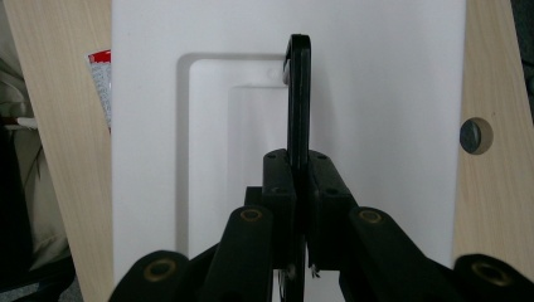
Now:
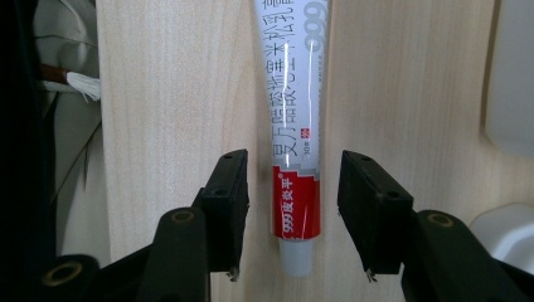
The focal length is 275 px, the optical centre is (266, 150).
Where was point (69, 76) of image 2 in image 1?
[18, 119]
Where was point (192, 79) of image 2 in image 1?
[71, 102]
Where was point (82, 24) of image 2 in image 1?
[20, 93]
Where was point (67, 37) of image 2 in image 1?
[13, 101]
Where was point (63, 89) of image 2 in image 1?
[17, 128]
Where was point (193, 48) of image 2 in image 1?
[68, 90]
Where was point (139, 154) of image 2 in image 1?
[55, 138]
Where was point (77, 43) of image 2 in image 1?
[19, 103]
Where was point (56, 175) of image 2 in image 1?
[20, 177]
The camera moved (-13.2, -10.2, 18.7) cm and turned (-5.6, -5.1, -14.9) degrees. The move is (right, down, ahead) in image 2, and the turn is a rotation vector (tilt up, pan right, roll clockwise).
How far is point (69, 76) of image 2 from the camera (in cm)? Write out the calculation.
Match in image 1: (18, 119)
Lens distortion: small
Without the rotation = (18, 119) rotated by (5.6, 5.1, 14.9) degrees = (72, 37)
Parallax in y = 37 - 76 = -39 px
Pixels from centre = 37 - 150 = -113 px
Depth = (focal length * move down - pixels from centre * move ahead) / parallax = (275 * (-10.2) - (-113) * 18.7) / (-39) = (-2805 - (-2113.1)) / (-39) = -691.9 / (-39) = 17.7 cm
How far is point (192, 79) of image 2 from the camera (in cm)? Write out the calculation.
Match in image 1: (71, 102)
Lens distortion: small
Without the rotation = (71, 102) rotated by (5.6, 5.1, 14.9) degrees = (122, 33)
Parallax in x = 122 - 192 = -70 px
Pixels from centre = 122 - 266 = -144 px
Depth = (focal length * move right - pixels from centre * move ahead) / parallax = (275 * (-13.2) - (-144) * 18.7) / (-70) = (-3630 - (-2692.8)) / (-70) = -937.2 / (-70) = 13.4 cm
